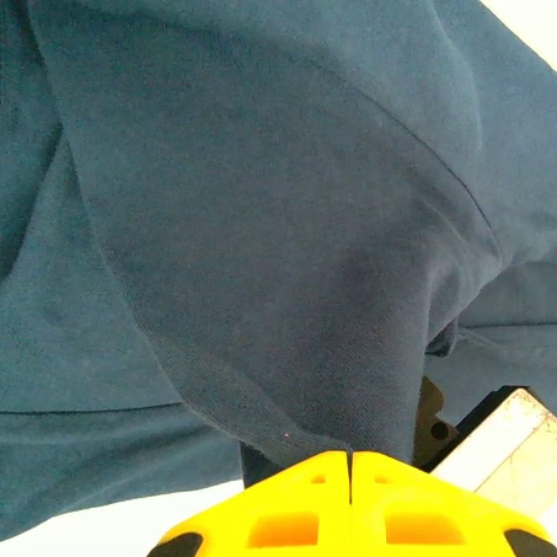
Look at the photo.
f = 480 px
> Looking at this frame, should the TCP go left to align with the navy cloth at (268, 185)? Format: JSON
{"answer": true}
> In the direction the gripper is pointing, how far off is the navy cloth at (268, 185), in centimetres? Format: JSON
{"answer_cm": 10.4}
